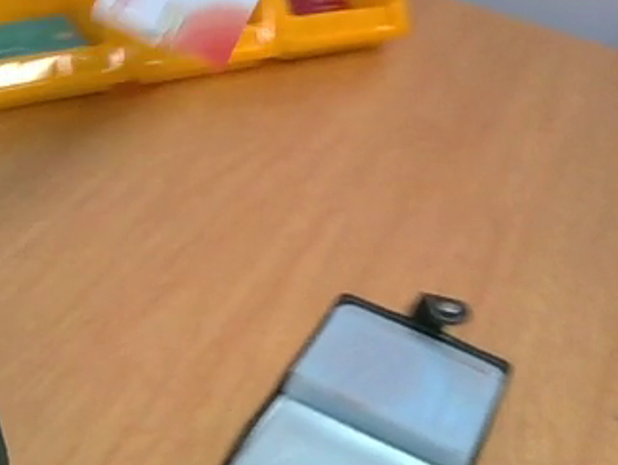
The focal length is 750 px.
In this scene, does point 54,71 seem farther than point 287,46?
No

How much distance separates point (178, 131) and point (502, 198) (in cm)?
23.6

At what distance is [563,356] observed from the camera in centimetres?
42.1

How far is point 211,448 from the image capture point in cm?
36.5

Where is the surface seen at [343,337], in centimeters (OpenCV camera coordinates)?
(1.9, 5.6, 40.5)

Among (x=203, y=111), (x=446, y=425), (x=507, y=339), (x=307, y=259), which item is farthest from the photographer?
(x=203, y=111)

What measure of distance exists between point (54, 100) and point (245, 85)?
14.4cm

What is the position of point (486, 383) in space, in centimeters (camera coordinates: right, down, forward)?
(9.2, 7.8, 38.9)

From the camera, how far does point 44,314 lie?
414 millimetres

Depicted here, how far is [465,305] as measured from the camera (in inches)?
16.18

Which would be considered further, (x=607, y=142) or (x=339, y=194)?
(x=607, y=142)

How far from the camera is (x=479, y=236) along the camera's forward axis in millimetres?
490

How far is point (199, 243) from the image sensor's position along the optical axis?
0.463m

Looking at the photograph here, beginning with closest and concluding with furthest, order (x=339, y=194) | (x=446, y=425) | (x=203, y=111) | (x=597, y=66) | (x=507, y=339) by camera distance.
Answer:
(x=446, y=425), (x=507, y=339), (x=339, y=194), (x=203, y=111), (x=597, y=66)

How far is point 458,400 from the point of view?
0.377m

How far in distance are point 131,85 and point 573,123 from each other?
0.356 meters

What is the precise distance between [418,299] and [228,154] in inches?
7.12

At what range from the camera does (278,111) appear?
0.572 metres

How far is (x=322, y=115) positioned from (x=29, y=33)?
0.241 meters

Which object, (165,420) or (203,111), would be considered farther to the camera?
(203,111)

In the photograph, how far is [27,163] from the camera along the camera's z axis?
50.3 centimetres

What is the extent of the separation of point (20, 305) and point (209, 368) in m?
0.111

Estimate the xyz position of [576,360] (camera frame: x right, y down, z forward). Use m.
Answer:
(0.151, 0.072, 0.419)
